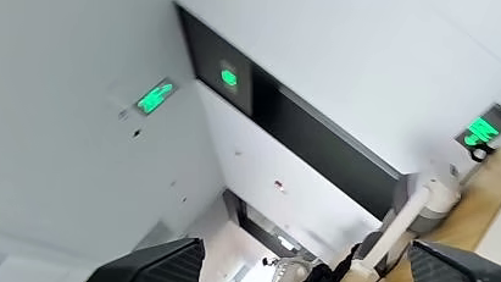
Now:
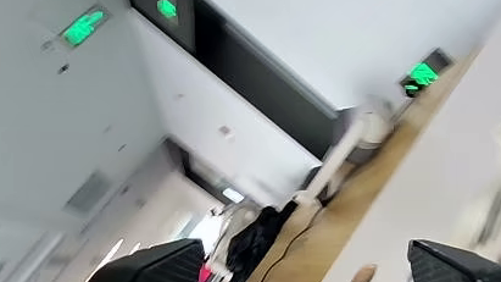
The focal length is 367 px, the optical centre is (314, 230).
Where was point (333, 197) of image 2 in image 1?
[393, 267]
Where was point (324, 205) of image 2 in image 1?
[383, 276]
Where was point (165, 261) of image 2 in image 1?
on the gripper
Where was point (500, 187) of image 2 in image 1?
out of view
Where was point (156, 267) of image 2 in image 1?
on the gripper
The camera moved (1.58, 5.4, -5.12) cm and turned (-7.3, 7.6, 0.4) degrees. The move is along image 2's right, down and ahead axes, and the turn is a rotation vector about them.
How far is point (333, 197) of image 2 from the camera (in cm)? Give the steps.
In image 1: (393, 267)
Lens distortion: small
Corrected for the turn = (393, 267) rotated by (7.3, -7.6, -0.4) degrees = (343, 219)
Disparity in y = 219 - 197 = 22 px
Pixels from centre = 219 - 230 = -11 px
Depth = (focal length * move down - pixels from centre * move ahead) / disparity = (367 * 5.4 - (-11) * (-5.12)) / 22 = (1981.8 - 56.32) / 22 = 1925.48 / 22 = 87.5 cm
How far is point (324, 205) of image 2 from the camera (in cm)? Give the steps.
In image 1: (383, 276)
Lens distortion: small
Corrected for the turn = (383, 276) rotated by (7.3, -7.6, -0.4) degrees = (333, 228)
Disparity in y = 228 - 205 = 23 px
Pixels from centre = 228 - 230 = -2 px
Depth = (focal length * move down - pixels from centre * move ahead) / disparity = (367 * 5.4 - (-2) * (-5.12)) / 23 = (1981.8 - 10.24) / 23 = 1971.56 / 23 = 85.7 cm
